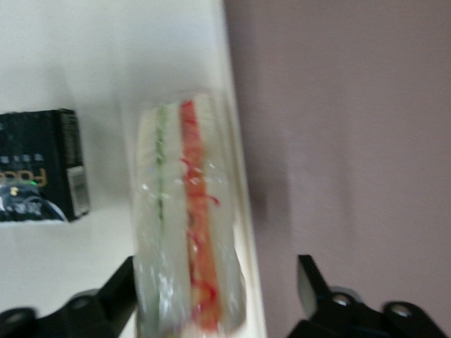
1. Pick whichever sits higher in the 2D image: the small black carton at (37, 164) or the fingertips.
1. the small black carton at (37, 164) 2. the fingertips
1
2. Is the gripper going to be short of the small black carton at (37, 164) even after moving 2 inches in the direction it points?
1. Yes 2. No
2
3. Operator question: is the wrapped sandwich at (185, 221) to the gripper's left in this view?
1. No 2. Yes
2
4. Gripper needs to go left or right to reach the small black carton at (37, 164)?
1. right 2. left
2
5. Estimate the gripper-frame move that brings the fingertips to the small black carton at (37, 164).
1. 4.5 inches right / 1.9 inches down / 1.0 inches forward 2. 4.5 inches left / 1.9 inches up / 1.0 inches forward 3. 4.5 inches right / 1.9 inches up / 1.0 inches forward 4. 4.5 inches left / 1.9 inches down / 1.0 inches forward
2
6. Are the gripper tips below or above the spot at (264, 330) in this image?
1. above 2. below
1
